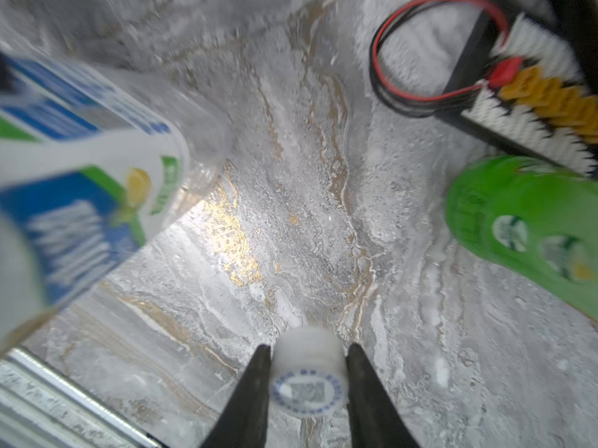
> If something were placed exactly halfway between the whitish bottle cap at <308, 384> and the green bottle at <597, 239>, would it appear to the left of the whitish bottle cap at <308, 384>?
No.
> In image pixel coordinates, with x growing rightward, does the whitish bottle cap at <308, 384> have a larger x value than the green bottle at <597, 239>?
No.
